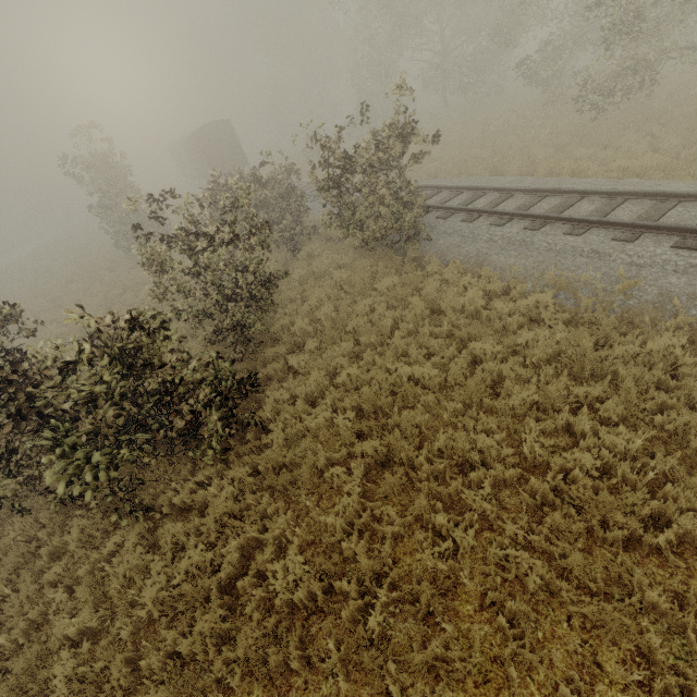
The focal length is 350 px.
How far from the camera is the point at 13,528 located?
23.9 ft

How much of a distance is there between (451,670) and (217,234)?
26.4 ft

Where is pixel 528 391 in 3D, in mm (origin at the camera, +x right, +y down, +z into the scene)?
(2964, 707, 5730)

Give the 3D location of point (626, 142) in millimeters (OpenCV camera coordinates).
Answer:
(9937, -7370, 12445)

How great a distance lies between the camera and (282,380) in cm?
845

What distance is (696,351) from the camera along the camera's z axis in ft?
18.2

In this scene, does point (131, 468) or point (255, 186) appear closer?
point (131, 468)

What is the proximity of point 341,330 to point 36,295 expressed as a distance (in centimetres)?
2530

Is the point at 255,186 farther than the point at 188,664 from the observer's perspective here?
Yes

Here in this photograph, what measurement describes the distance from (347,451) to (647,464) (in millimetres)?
4290

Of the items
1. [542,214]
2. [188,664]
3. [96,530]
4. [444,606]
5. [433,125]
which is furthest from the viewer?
[433,125]

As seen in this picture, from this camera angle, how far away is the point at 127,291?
57.1ft

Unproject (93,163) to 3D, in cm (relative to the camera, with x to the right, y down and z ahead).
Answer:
(-1570, -1135, 2142)

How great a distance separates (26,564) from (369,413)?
6815mm

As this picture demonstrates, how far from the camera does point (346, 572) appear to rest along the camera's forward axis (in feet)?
15.8

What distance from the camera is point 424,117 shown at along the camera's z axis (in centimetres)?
2841

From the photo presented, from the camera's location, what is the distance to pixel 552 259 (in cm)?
794

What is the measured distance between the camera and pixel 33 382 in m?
4.97

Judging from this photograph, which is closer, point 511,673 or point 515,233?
point 511,673

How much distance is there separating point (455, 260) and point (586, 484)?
6359 millimetres

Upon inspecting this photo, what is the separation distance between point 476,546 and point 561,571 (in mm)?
941

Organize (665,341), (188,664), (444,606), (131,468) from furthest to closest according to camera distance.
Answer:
(131,468), (665,341), (188,664), (444,606)

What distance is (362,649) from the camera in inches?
162
